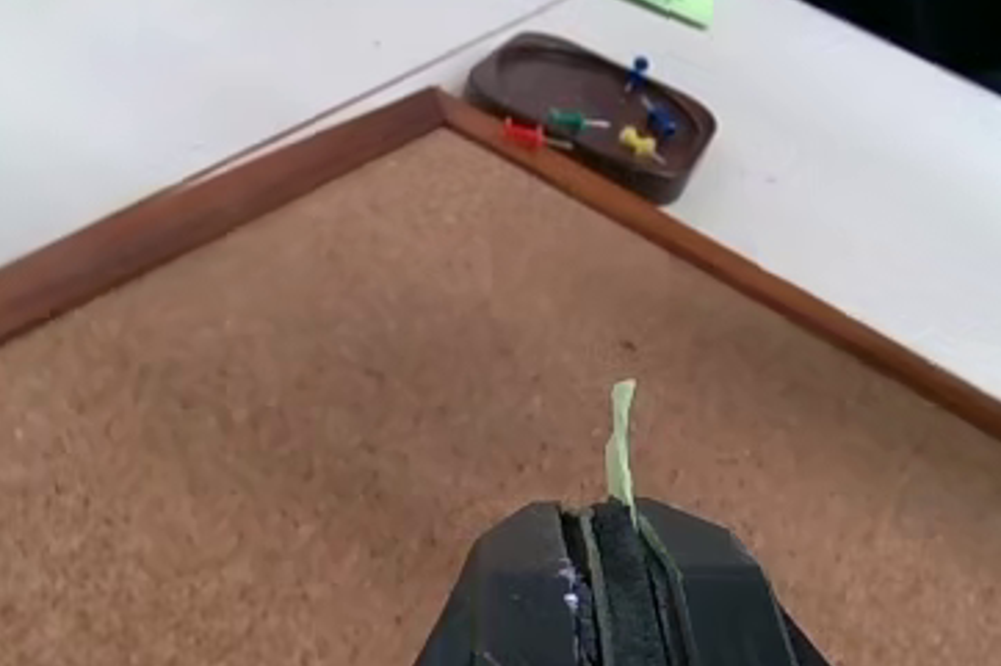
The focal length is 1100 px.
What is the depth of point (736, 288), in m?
0.34
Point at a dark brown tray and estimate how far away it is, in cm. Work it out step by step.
Location: (593, 103)
Edge pixels: (492, 51), (701, 158)
Apparent size = √((701 − 492)² + (158 − 51)²) = 235 px
Physical size ≈ 9.3 cm
Depth = focal length × physical size / apparent size = 1100 × 9.3 / 235 = 43.5 cm
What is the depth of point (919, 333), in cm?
37.7
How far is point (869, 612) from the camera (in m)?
0.24
